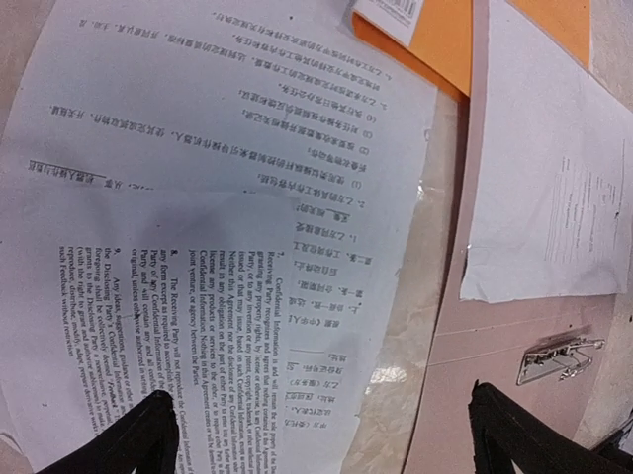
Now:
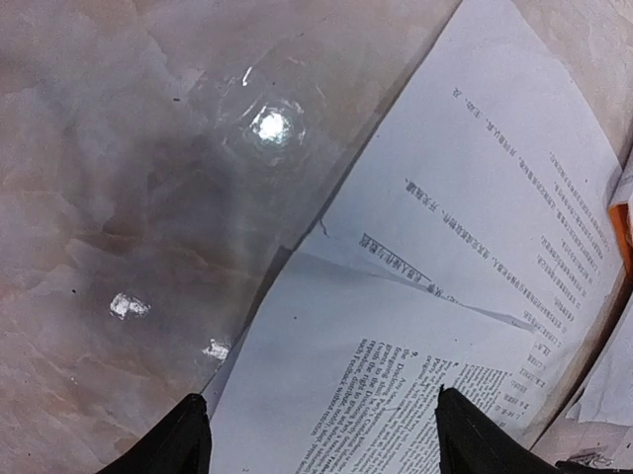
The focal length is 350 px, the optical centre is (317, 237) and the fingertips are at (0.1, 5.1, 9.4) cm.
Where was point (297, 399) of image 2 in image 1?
[37, 318]
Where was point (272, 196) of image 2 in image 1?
out of view
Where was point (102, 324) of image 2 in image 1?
out of view
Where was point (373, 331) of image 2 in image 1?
[65, 237]
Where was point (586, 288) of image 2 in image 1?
[367, 128]
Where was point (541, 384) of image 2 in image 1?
[364, 261]
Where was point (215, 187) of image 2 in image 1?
out of view
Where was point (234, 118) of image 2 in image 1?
out of view
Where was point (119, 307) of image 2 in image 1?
out of view
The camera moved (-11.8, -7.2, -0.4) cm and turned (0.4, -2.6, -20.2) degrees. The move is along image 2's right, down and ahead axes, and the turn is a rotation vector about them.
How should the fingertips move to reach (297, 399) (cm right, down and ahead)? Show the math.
Same point in image 1: (37, 318)
Lens distortion: too large to triangulate
Depth ≈ 13.2 cm
Right of the camera ≈ -0.8 cm
Down from the camera ≈ 6.6 cm
Offset = (right, down, depth) − fingertips = (-0.8, 6.6, 13.2) − (0.1, 5.1, 9.4) = (-0.9, 1.5, 3.8) cm
Between the fingers? no
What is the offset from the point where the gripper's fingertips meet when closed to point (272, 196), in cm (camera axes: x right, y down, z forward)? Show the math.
Same point in image 1: out of view, so can't triangulate
Depth ≈ 11.4 cm
Right of the camera = (x − centre x) × depth / focal length = (272 − 317) × 11.4 / 350 = -1.5 cm
Down from the camera = (y − centre y) × depth / focal length = (196 − 237) × 11.4 / 350 = -1.3 cm
Offset = (right, down, depth) − fingertips = (-1.5, -1.3, 11.4) − (0.1, 5.1, 9.4) = (-1.6, -6.4, 2.0) cm
Between the fingers? no
